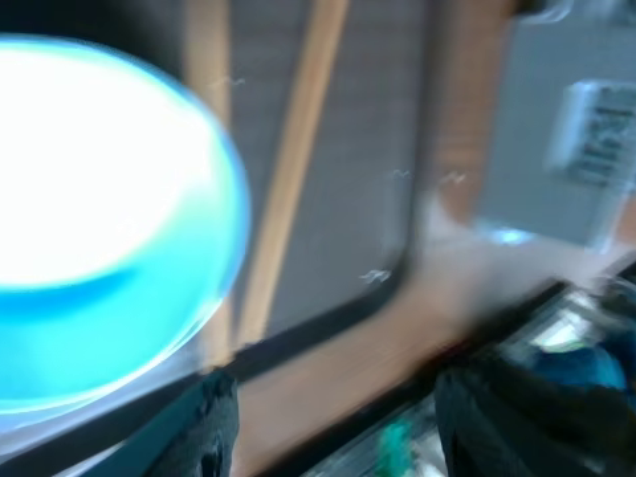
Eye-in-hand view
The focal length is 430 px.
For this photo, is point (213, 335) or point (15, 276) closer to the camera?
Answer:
point (15, 276)
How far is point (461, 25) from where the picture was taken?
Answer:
around 264 millimetres
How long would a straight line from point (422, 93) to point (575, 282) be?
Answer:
around 458 millimetres
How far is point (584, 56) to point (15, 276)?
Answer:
around 322 millimetres
